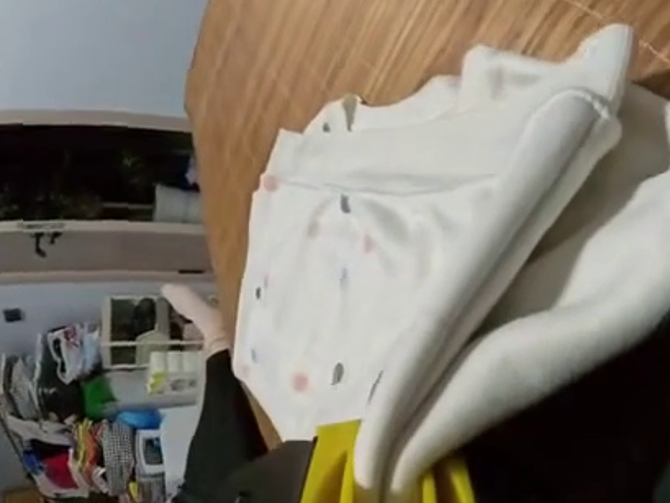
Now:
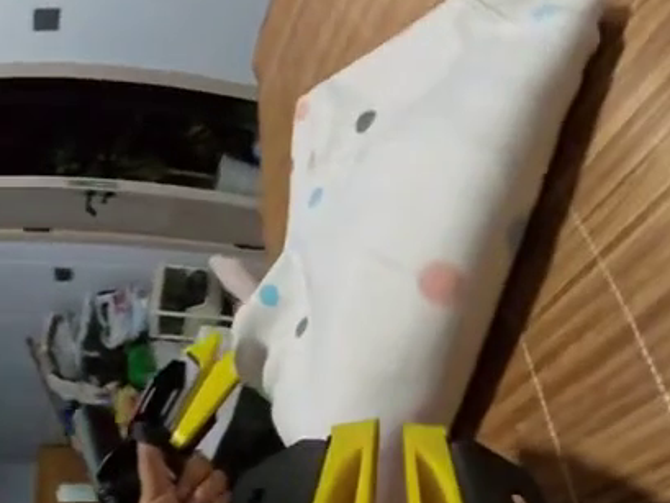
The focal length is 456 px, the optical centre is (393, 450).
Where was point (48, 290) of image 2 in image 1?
[0, 333]
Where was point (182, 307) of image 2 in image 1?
[132, 336]
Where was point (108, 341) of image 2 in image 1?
[64, 377]
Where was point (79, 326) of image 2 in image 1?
[33, 365]
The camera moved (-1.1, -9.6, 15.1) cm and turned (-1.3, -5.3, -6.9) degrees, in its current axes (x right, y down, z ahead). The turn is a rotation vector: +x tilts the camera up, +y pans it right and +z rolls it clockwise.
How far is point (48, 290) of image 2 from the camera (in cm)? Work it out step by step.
Match in image 1: (0, 333)
Lens distortion: too large to triangulate
Depth ≈ 279.5 cm
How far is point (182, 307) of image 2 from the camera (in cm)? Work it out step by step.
Match in image 1: (132, 336)
Lens distortion: too large to triangulate
Depth ≈ 289.4 cm
